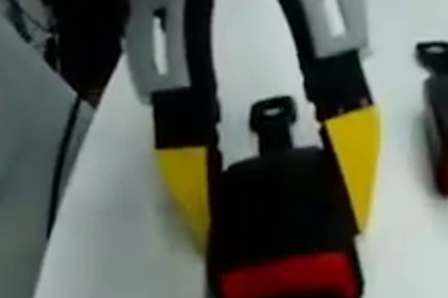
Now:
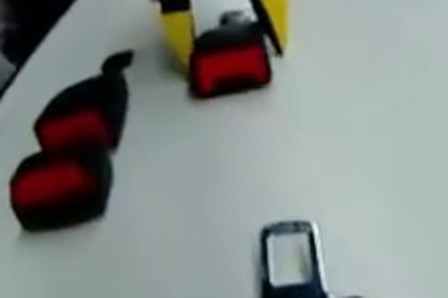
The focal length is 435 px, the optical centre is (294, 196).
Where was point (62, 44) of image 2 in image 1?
hidden
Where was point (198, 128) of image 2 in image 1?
out of view
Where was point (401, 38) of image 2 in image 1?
out of view
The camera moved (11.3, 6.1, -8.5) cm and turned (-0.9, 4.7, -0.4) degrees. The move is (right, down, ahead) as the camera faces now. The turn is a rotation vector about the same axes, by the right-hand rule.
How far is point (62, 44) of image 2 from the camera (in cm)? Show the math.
Match in image 1: hidden, so can't triangulate
Depth by eye ≈ 42.0 cm
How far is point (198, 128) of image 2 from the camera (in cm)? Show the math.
Match in image 1: out of view, so can't triangulate
Depth by eye ≈ 24.6 cm
